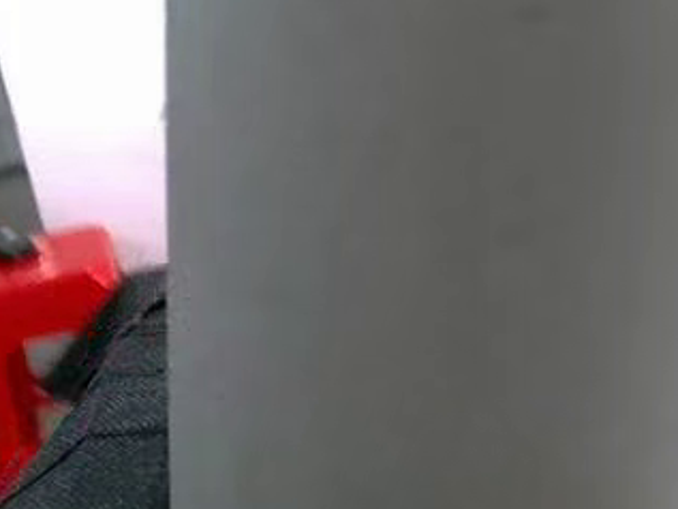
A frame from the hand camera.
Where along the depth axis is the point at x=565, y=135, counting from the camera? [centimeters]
Approximately 4 cm.

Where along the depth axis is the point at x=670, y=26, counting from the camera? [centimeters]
Approximately 4 cm.

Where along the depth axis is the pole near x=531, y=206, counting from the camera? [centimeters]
Approximately 5 cm.

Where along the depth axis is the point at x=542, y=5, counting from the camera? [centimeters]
Approximately 4 cm.

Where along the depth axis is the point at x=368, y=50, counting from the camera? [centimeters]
Approximately 4 cm.

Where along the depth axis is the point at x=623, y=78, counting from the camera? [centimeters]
Approximately 4 cm.

